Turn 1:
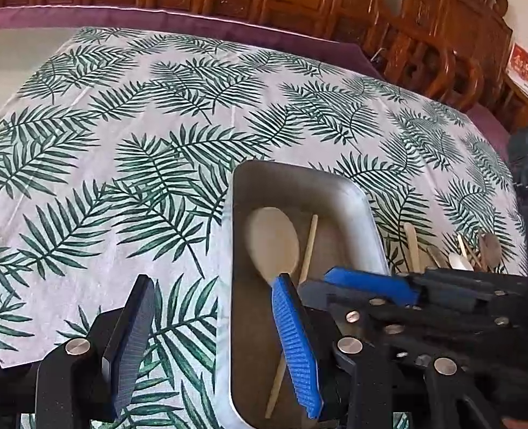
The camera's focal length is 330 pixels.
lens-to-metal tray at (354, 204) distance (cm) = 29.3
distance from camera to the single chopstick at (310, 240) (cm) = 30.0
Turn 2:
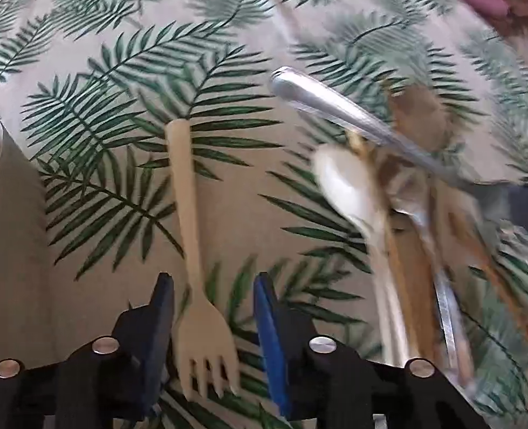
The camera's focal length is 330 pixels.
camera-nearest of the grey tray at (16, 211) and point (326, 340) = point (326, 340)
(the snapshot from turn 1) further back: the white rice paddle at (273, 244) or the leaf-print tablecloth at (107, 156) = leaf-print tablecloth
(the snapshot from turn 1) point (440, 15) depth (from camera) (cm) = 112.5
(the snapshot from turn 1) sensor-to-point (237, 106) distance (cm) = 42.9
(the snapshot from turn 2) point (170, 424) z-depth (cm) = 11.8
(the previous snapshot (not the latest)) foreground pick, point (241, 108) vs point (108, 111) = point (108, 111)
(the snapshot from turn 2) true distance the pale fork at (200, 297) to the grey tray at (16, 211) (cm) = 9.2
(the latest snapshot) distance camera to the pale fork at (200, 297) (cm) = 14.5
